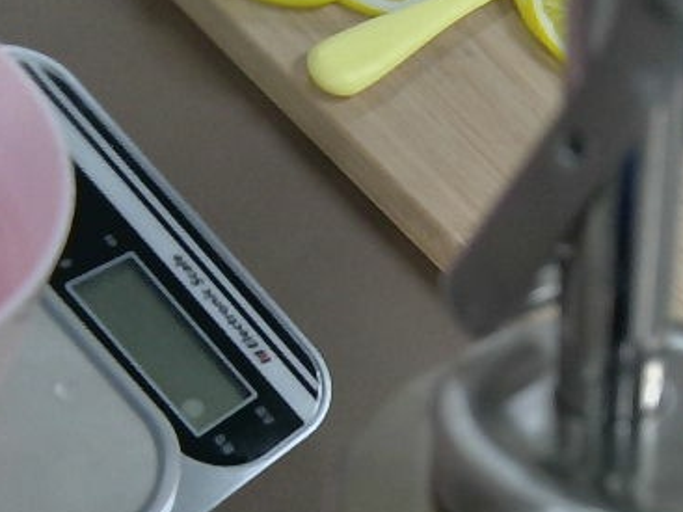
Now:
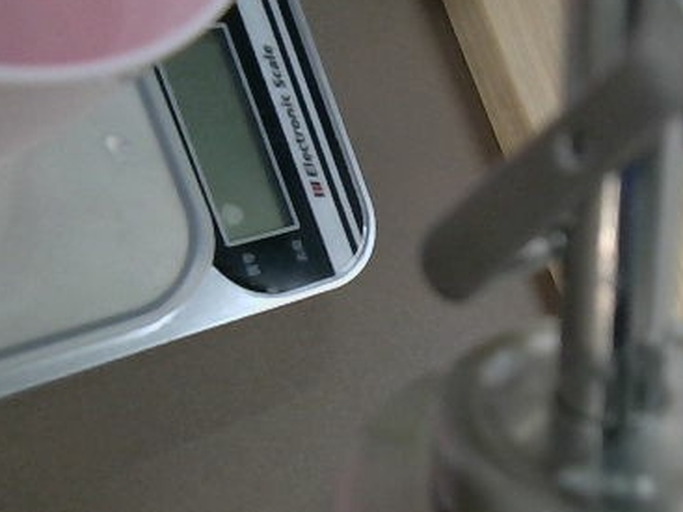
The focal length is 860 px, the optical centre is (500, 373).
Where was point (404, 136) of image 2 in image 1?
[333, 280]
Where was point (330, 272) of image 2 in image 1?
[299, 423]
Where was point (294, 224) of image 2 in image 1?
[252, 394]
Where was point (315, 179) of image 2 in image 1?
[258, 349]
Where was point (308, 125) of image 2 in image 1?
[235, 306]
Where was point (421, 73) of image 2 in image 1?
[328, 221]
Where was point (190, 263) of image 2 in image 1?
[163, 463]
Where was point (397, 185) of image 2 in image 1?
[341, 324]
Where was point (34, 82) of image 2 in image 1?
out of view
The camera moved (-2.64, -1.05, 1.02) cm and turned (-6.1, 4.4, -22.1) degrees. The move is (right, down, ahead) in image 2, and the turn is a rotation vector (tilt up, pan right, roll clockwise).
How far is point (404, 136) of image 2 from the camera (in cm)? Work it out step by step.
Same point in image 1: (333, 280)
Lens distortion: small
With the camera's turn undone = (333, 280) rotated by (6.1, -4.4, 22.1) degrees = (328, 114)
Parallax in x = 328 - 404 = -76 px
Pixels from centre = 328 - 500 = -172 px
Depth = (focal length * move right - pixels from centre * move ahead) / parallax = (860 * (-2.64) - (-172) * 1.02) / (-76) = (-2270.4 - (-175.44)) / (-76) = -2094.96 / (-76) = 27.6 cm
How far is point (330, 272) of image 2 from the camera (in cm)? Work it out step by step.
Same point in image 1: (299, 423)
Lens distortion: small
With the camera's turn undone = (299, 423) rotated by (6.1, -4.4, 22.1) degrees = (242, 239)
Parallax in x = 242 - 330 = -88 px
Pixels from centre = 242 - 500 = -258 px
Depth = (focal length * move right - pixels from centre * move ahead) / parallax = (860 * (-2.64) - (-258) * 1.02) / (-88) = (-2270.4 - (-263.16)) / (-88) = -2007.24 / (-88) = 22.8 cm
